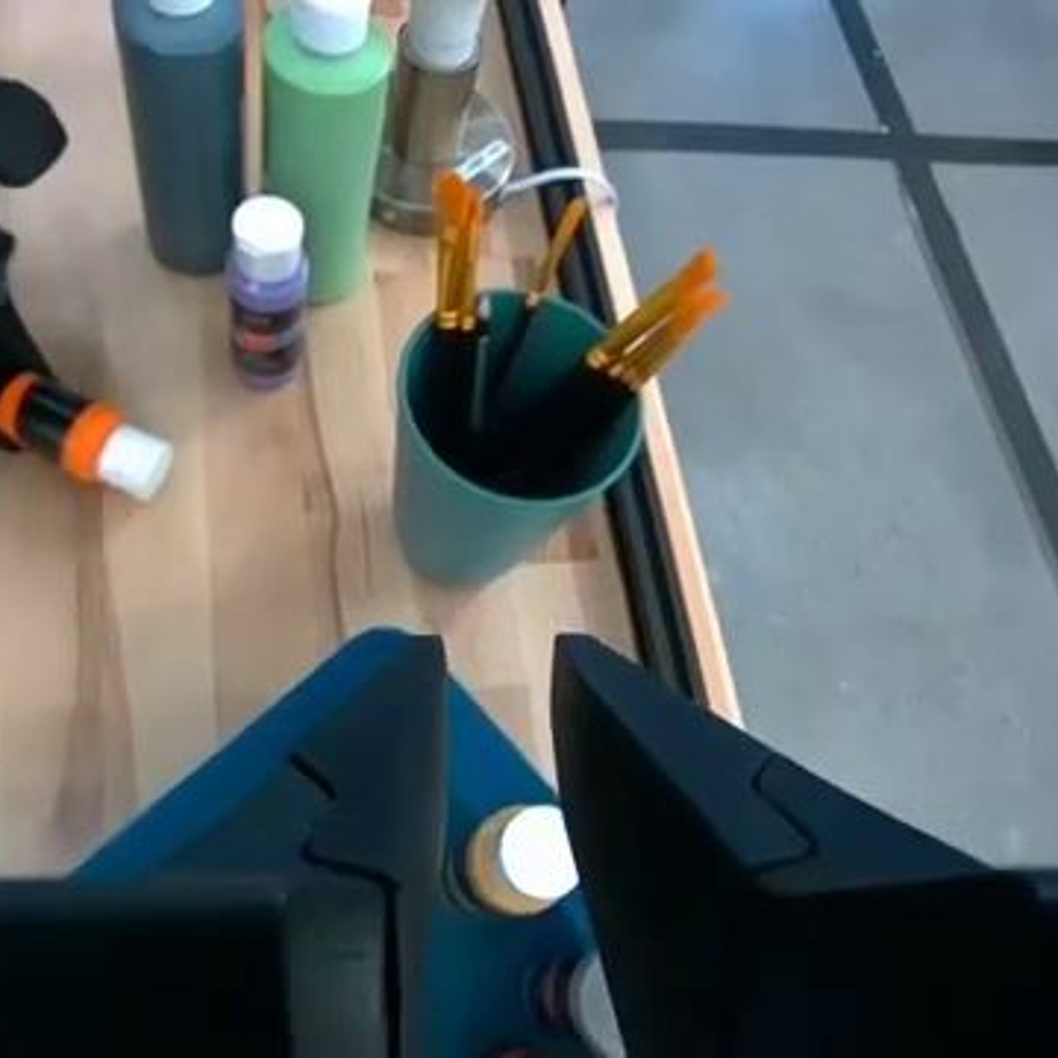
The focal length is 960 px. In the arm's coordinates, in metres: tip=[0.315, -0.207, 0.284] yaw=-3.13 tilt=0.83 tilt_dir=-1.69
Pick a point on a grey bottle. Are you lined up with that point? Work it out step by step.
Grey bottle: at (174, 133)
Spot straight below the gripper: (350, 902)
Gap right in the picture ≈ -0.090 m
Gap up in the picture ≈ 0.285 m
Picture right, in the arm's axes = (cos(yaw), sin(yaw)) = (cos(-3.13), sin(-3.13)) = (-1.000, -0.012)
Picture up, in the arm's axes = (-sin(yaw), cos(yaw)) = (0.012, -1.000)
Move = gap right · picture right + gap up · picture up = -0.090 · (-1.000, -0.012) + 0.285 · (0.012, -1.000) = (0.093, -0.284) m
New position = tip + move = (0.315, -0.207) + (0.093, -0.284) = (0.408, -0.491) m
Length of the move = √(0.093² + (-0.284)²) = 0.299 m
Lined up (within 0.02 m)? 0.299 ≥ 0.02, so no
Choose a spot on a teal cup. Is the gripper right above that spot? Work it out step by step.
Teal cup: at (506, 442)
Spot straight below the gripper: (350, 902)
Gap right in the picture ≈ 0.051 m
Gap up in the picture ≈ 0.166 m
Picture right, in the arm's axes = (cos(yaw), sin(yaw)) = (cos(-3.13), sin(-3.13)) = (-1.000, -0.012)
Picture up, in the arm's axes = (-sin(yaw), cos(yaw)) = (0.012, -1.000)
Move = gap right · picture right + gap up · picture up = 0.051 · (-1.000, -0.012) + 0.166 · (0.012, -1.000) = (-0.049, -0.167) m
New position = tip + move = (0.315, -0.207) + (-0.049, -0.167) = (0.266, -0.374) m
Length of the move = √((-0.049)² + (-0.167)²) = 0.174 m
Lined up (within 0.02 m)? 0.174 ≥ 0.02, so no
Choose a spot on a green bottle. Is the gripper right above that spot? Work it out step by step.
Green bottle: at (321, 148)
Spot straight below the gripper: (350, 902)
Gap right in the picture ≈ -0.030 m
Gap up in the picture ≈ 0.268 m
Picture right, in the arm's axes = (cos(yaw), sin(yaw)) = (cos(-3.13), sin(-3.13)) = (-1.000, -0.012)
Picture up, in the arm's axes = (-sin(yaw), cos(yaw)) = (0.012, -1.000)
Move = gap right · picture right + gap up · picture up = -0.030 · (-1.000, -0.012) + 0.268 · (0.012, -1.000) = (0.033, -0.268) m
New position = tip + move = (0.315, -0.207) + (0.033, -0.268) = (0.348, -0.475) m
Length of the move = √(0.033² + (-0.268)²) = 0.270 m
Lined up (within 0.02 m)? 0.270 ≥ 0.02, so no
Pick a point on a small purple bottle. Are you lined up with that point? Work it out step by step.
Small purple bottle: at (263, 292)
Spot straight below the gripper: (350, 902)
Gap right in the picture ≈ -0.049 m
Gap up in the picture ≈ 0.222 m
Picture right, in the arm's axes = (cos(yaw), sin(yaw)) = (cos(-3.13), sin(-3.13)) = (-1.000, -0.012)
Picture up, in the arm's axes = (-sin(yaw), cos(yaw)) = (0.012, -1.000)
Move = gap right · picture right + gap up · picture up = -0.049 · (-1.000, -0.012) + 0.222 · (0.012, -1.000) = (0.052, -0.221) m
New position = tip + move = (0.315, -0.207) + (0.052, -0.221) = (0.367, -0.428) m
Length of the move = √(0.052² + (-0.221)²) = 0.227 m
Lined up (within 0.02 m)? 0.227 ≥ 0.02, so no
